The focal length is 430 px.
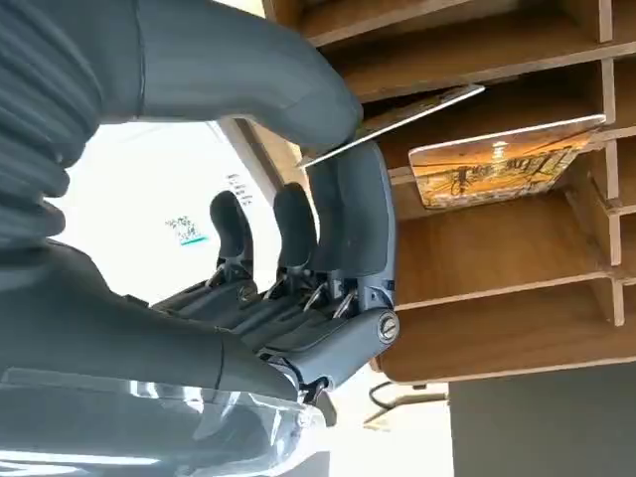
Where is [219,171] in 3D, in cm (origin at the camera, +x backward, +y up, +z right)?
(-25.3, 3.8, -5.6)

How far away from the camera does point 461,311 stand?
0.643 ft

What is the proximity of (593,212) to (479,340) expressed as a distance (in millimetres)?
70

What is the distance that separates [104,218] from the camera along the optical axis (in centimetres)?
29.6

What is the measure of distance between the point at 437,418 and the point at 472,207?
39.1 cm

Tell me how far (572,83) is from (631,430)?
0.219 meters

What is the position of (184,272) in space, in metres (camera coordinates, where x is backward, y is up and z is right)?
(-0.330, -0.026, -0.099)

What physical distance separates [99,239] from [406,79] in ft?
0.835

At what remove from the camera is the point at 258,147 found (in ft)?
0.870

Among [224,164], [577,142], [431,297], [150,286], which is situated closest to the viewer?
[577,142]

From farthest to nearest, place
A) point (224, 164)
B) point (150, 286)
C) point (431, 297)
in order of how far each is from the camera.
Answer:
point (150, 286) → point (224, 164) → point (431, 297)

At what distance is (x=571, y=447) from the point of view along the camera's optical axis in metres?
0.246

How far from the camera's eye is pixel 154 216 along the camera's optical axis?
0.929ft

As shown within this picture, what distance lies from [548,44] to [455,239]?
0.086 m

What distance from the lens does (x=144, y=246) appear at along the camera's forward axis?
1.017 ft

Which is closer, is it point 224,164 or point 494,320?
point 494,320

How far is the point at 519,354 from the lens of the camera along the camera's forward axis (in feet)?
0.557

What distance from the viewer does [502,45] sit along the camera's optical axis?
0.476 ft

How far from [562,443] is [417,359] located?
0.146m

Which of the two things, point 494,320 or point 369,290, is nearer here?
point 369,290

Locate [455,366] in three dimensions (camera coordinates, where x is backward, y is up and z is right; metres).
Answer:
(-0.176, -0.054, 0.058)

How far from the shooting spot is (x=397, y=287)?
18.2cm

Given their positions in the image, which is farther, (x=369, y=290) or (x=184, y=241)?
(x=184, y=241)
